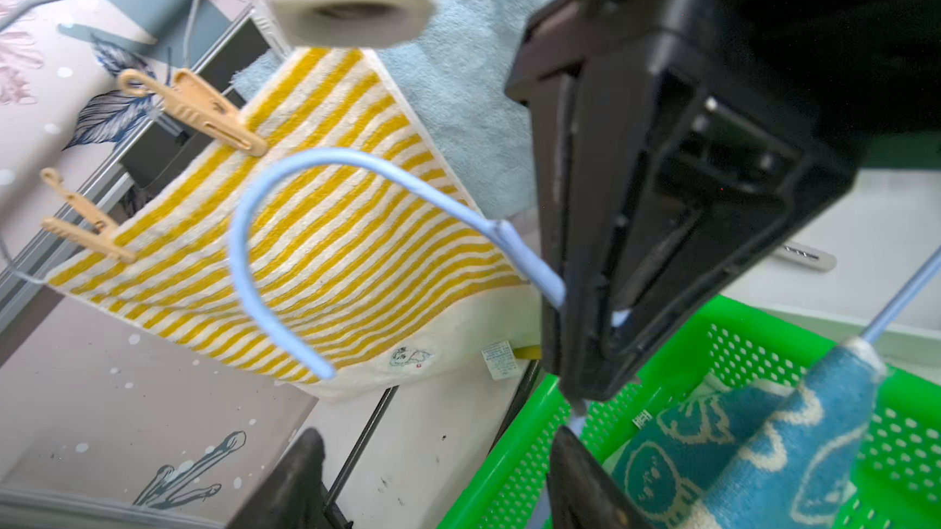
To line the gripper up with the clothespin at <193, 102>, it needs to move 0.131 m to the left.
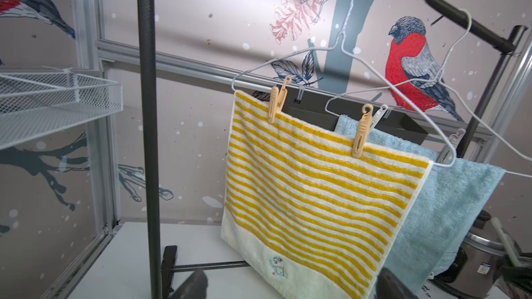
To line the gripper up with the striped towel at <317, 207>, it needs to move 0.045 m to the right.
